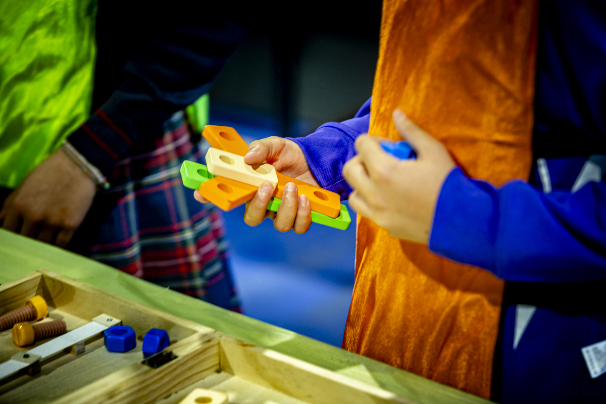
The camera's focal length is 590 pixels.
The physical length of the toy construction piece seen at (214, 183) comes to roughly 152 mm.
In this photo, of the blue sleeve seen at (334, 149) and the cuff of sleeve seen at (465, 221), the more distant one is the blue sleeve.
